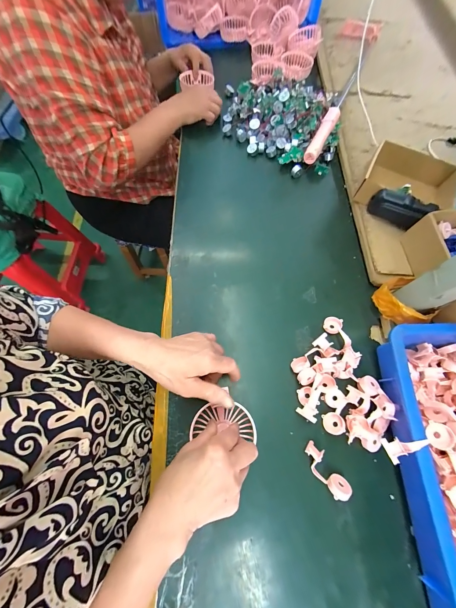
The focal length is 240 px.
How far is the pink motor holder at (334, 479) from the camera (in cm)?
33.0
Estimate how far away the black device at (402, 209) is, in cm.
45.7
